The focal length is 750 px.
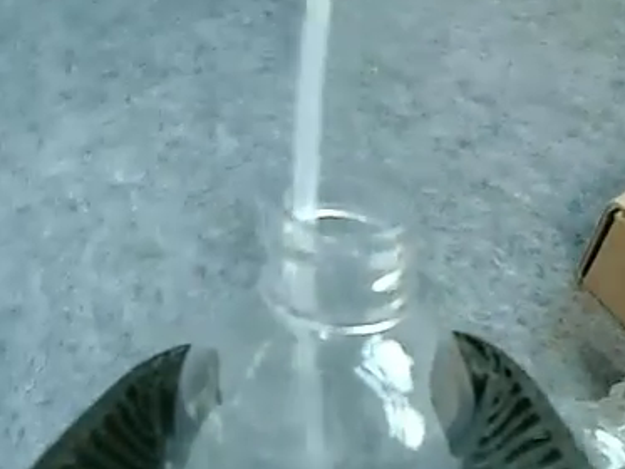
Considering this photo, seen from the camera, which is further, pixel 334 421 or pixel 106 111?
pixel 106 111

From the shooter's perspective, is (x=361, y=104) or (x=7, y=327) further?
(x=361, y=104)

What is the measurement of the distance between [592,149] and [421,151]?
0.217 feet

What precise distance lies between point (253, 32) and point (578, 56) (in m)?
0.141

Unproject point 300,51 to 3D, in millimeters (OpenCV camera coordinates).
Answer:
(-5, -78, 320)

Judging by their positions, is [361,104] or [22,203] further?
[361,104]

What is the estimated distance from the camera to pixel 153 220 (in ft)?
0.883

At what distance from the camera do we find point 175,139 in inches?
11.45

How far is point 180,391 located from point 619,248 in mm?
157

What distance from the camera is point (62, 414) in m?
0.228

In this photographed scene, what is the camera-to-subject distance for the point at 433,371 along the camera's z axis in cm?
11.6

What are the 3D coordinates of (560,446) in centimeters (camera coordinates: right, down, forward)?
(3.1, 2.7, 9.5)

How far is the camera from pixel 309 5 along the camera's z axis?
1.109 ft

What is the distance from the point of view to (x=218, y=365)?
115mm

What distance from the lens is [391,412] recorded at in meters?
0.117

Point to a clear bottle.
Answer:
(330,444)

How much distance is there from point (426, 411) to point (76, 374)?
15.0 centimetres

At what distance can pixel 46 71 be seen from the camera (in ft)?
1.032
